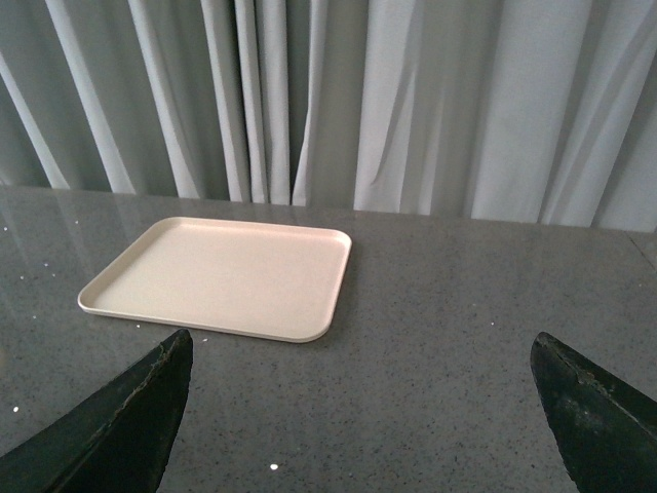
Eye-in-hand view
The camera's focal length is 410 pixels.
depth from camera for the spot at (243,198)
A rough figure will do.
73 cm or so.
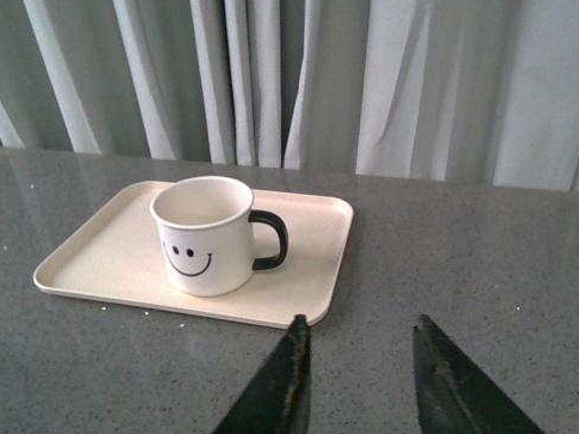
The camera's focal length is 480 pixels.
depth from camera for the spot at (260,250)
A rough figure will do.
54 cm or so.
